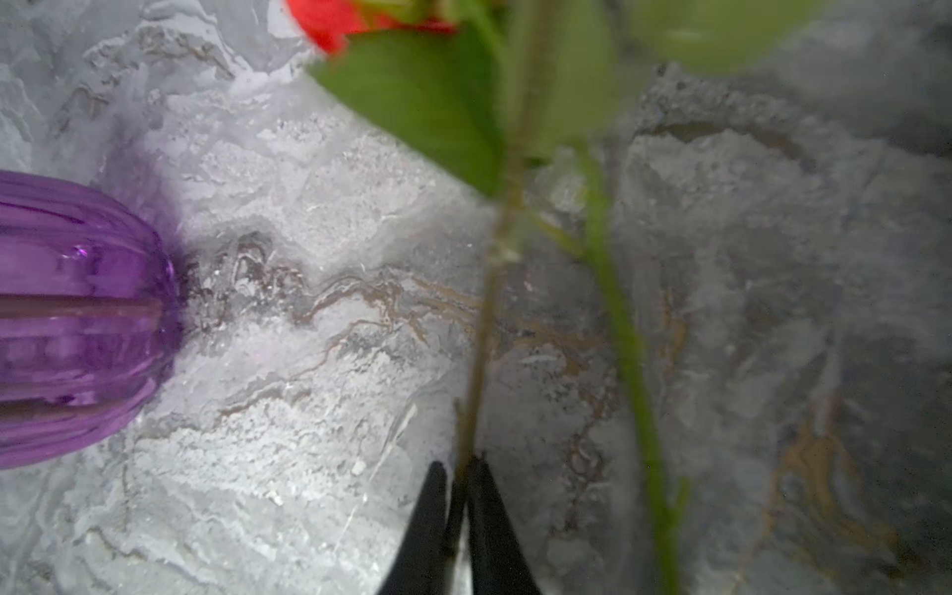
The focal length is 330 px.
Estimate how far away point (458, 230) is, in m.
0.107
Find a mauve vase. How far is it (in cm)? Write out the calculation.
Location: (87, 275)
Edges: (89, 188), (89, 444)
Size in pixels = 444 - 188 = 256 px
Actual size ~ 9.7 cm
Depth = focal length * actual size / size in pixels = 330 * 9.7 / 256 = 12.5 cm
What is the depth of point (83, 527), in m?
0.167
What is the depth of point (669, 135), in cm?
8.8
